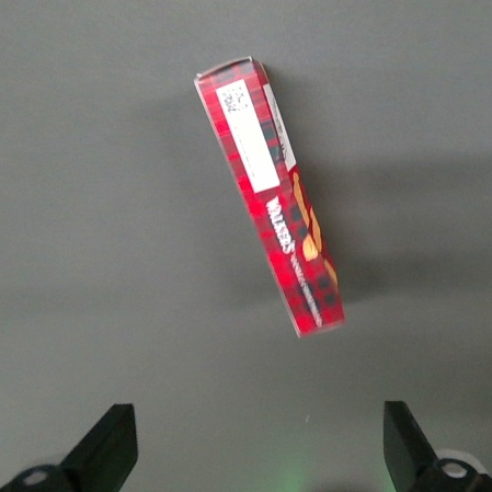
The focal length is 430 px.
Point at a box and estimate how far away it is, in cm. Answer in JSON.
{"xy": [235, 90], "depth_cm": 27.5}
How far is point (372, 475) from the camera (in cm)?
56.6
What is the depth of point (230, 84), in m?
0.274
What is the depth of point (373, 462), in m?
0.555
